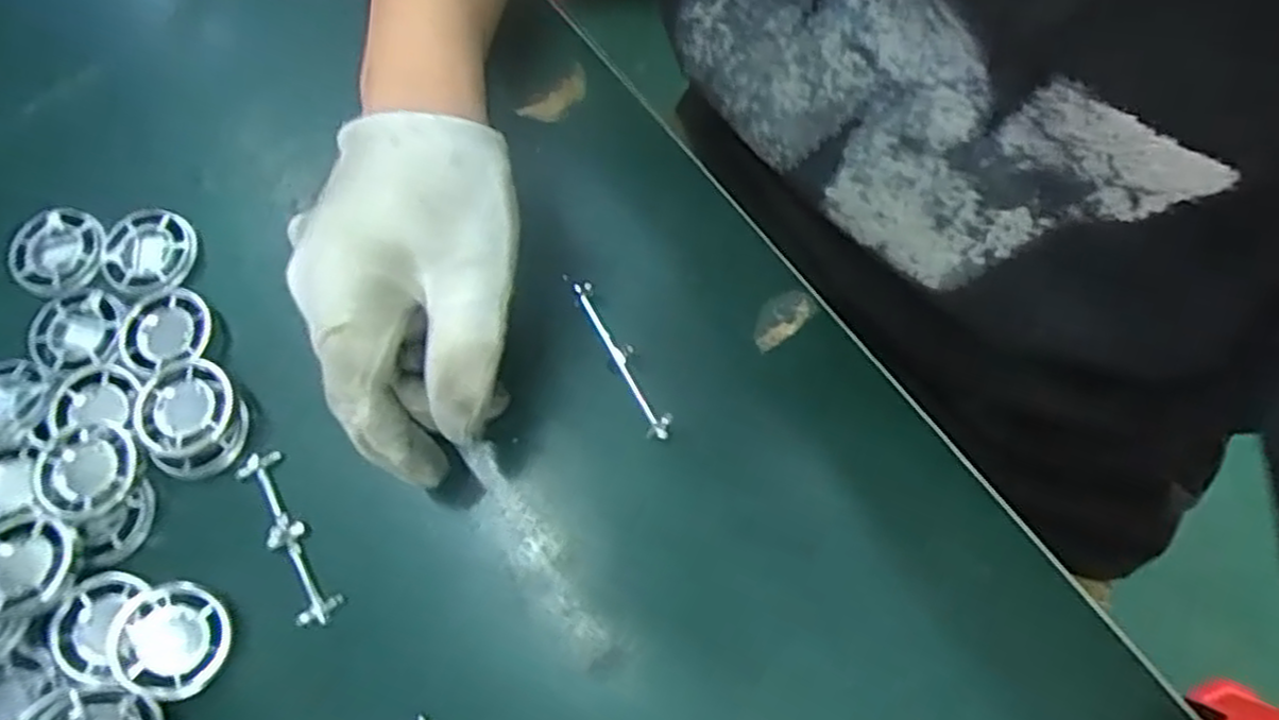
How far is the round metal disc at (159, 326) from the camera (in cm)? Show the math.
Opposite edges: (117, 349), (212, 313)
Real size: about 4.2 cm
Size in the image = sqrt((212 - 117)^2 + (349 - 313)^2) = 102 px
Focal length: about 810 px
Distance = focal length * real size / size in the image = 810 * 4.2 / 102 = 33.4 cm
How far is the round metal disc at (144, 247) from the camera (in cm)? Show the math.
Opposite edges: (101, 255), (198, 255)
Real size: about 4.2 cm
Size in the image = 198 - 101 = 97 px
Distance = focal length * real size / size in the image = 810 * 4.2 / 97 = 35.1 cm
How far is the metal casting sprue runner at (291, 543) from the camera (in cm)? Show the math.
Opposite edges: (255, 453), (326, 625)
Real size: about 7.2 cm
Size in the image = sqrt((326 - 255)^2 + (625 - 453)^2) = 186 px
Distance = focal length * real size / size in the image = 810 * 7.2 / 186 = 31.4 cm
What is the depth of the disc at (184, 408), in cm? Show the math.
Opposite edges: (133, 409), (234, 409)
Real size: about 3.9 cm
Size in the image = 234 - 133 = 101 px
Distance = focal length * real size / size in the image = 810 * 3.9 / 101 = 31.3 cm
